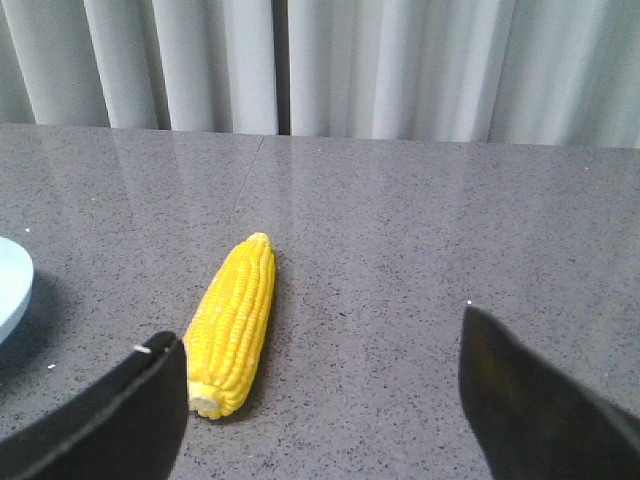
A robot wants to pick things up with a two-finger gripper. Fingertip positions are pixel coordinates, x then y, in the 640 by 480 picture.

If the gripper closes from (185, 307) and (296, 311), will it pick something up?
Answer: Yes

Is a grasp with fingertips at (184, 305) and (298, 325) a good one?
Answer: Yes

